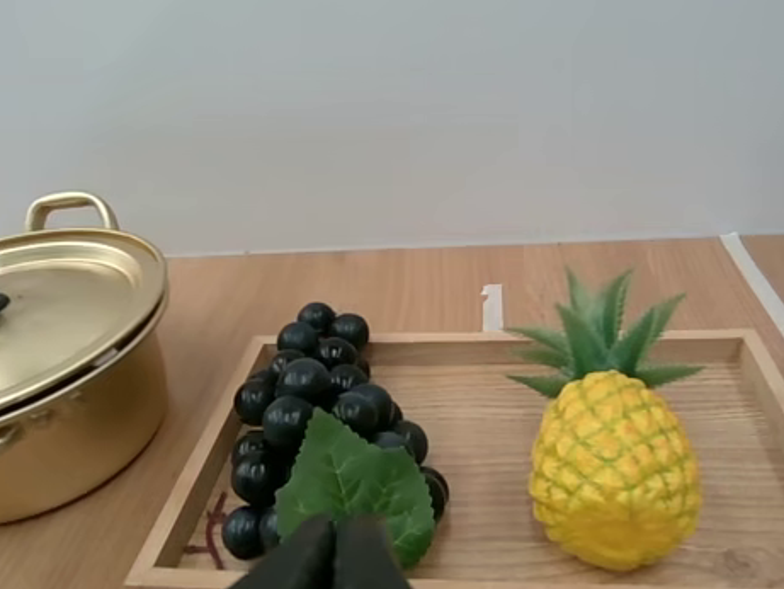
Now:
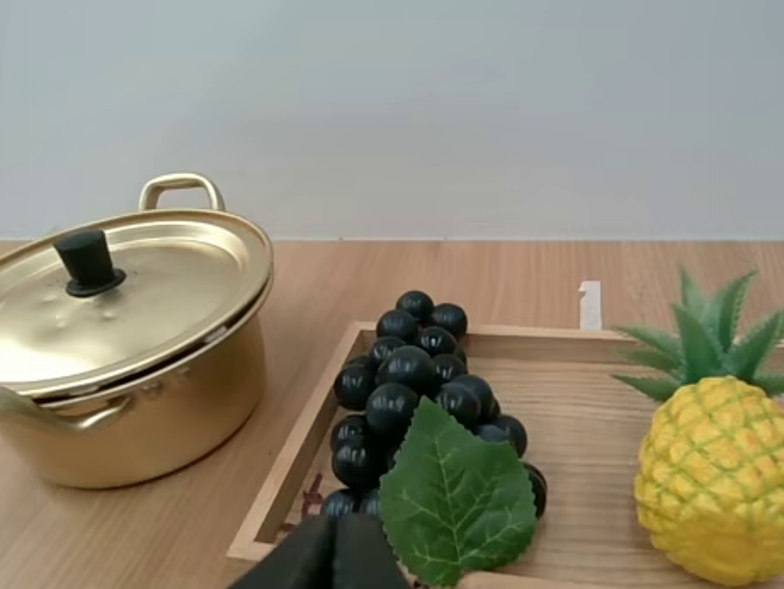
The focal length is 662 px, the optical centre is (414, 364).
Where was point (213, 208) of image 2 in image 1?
[104, 227]
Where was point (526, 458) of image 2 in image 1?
[427, 462]
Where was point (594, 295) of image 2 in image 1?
[496, 298]
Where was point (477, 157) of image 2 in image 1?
[376, 167]
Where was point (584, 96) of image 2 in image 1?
[475, 105]
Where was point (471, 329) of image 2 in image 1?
[374, 338]
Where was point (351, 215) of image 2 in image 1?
[254, 228]
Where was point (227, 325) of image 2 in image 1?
[117, 347]
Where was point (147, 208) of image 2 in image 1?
[33, 229]
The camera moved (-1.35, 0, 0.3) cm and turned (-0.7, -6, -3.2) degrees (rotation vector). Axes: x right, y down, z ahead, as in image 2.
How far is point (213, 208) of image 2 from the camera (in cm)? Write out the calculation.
Match in image 1: (104, 227)
Lens distortion: small
Without the rotation = (104, 227) rotated by (0.7, 6, 3.2) degrees = (192, 210)
Shift in x = 192 − 213 = -21 px
Pixels from centre = 192 − 414 = -222 px
Depth = (focal length × move right − pixels from centre × move ahead) / shift = (662 × (-1.35) − (-222) × 0.3) / (-21) = (-893.7 − (-66.6)) / (-21) = -827.1 / (-21) = 39.4 cm
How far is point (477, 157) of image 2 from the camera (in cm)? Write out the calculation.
Match in image 1: (376, 167)
Lens distortion: small
Without the rotation = (376, 167) rotated by (0.7, 6, 3.2) degrees = (457, 158)
Shift in x = 457 − 477 = -20 px
Pixels from centre = 457 − 414 = 43 px
Depth = (focal length × move right − pixels from centre × move ahead) / shift = (662 × (-1.35) − 43 × 0.3) / (-20) = (-893.7 − 12.9) / (-20) = -906.6 / (-20) = 45.3 cm
